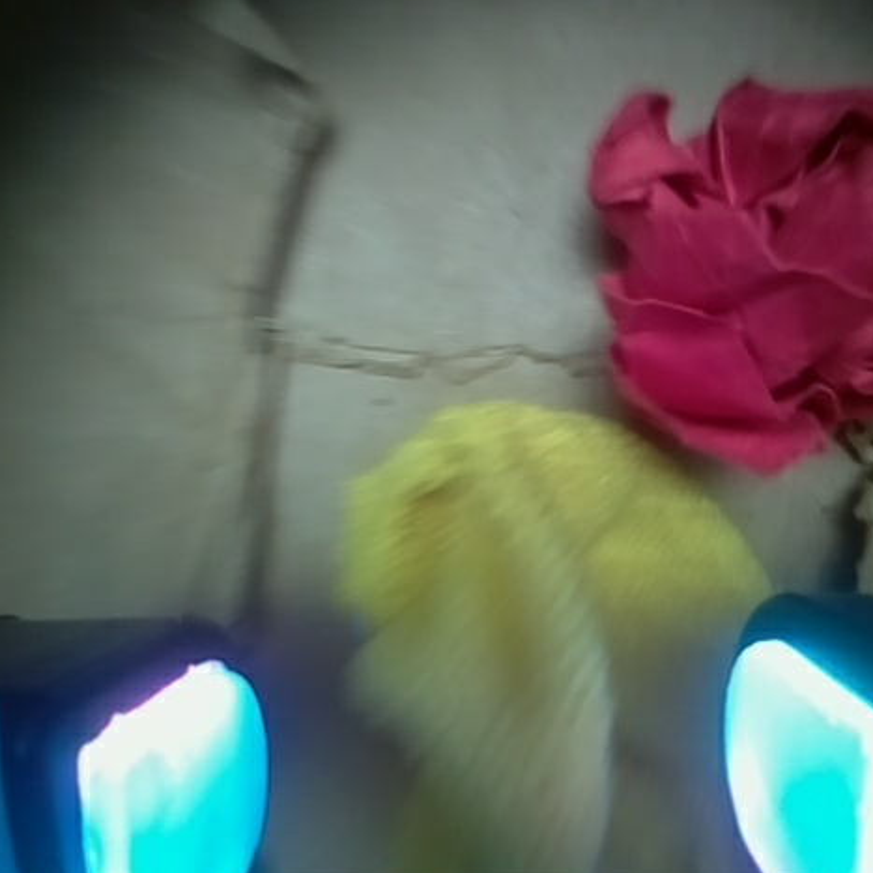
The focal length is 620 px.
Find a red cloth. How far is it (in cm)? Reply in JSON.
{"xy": [829, 266], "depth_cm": 6.5}
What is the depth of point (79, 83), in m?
0.10
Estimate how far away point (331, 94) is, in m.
0.10
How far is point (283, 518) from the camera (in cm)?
10.6
